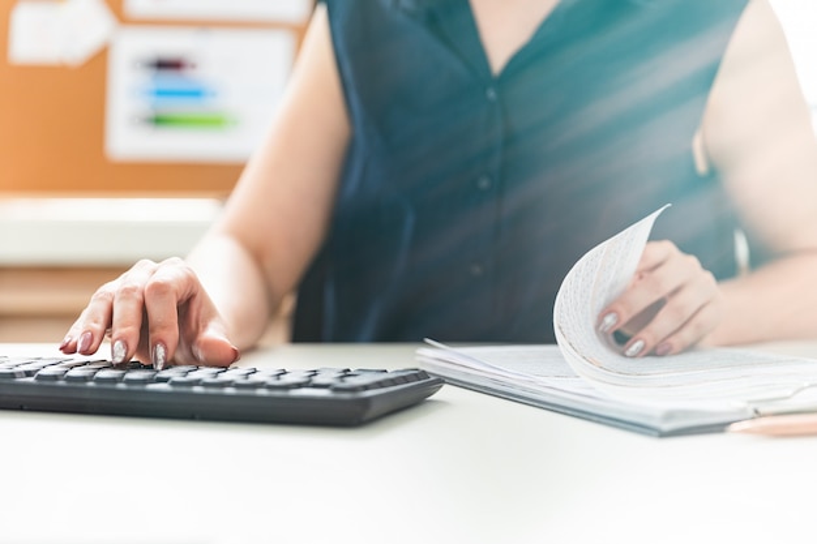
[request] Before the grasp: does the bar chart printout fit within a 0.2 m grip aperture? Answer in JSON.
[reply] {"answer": false}
